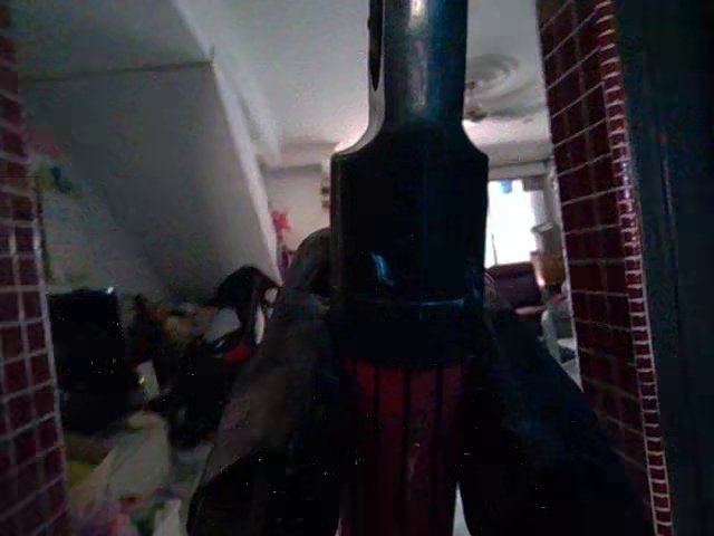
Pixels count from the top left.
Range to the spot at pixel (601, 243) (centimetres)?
64.7 cm.
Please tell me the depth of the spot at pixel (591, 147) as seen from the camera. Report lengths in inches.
25.3 in.
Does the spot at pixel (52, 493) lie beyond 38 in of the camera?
No.
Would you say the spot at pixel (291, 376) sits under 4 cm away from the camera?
No.
